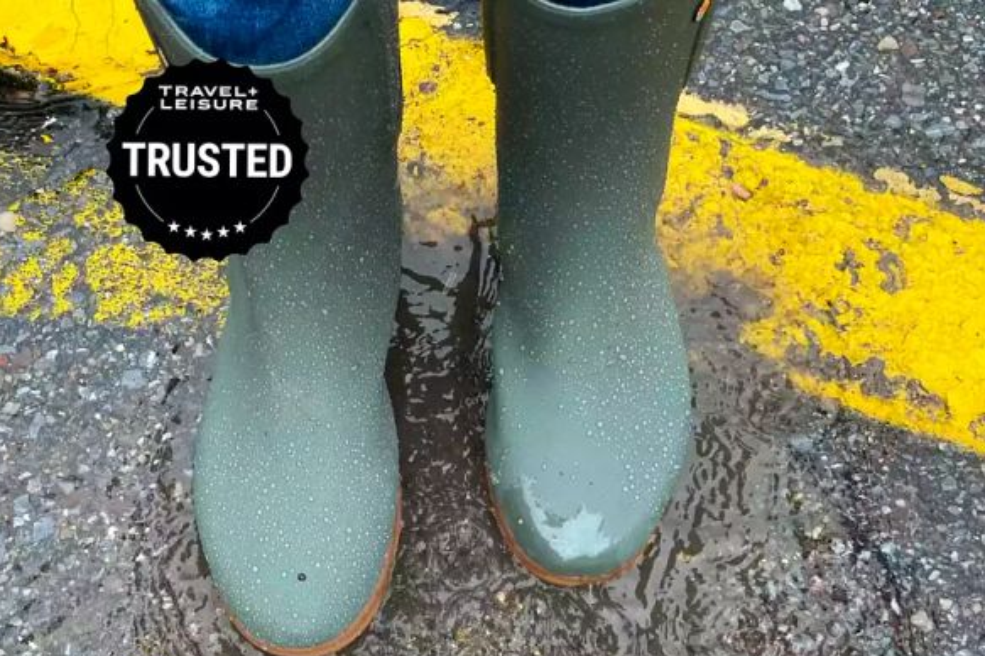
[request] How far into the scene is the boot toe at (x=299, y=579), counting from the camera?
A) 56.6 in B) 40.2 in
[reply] B
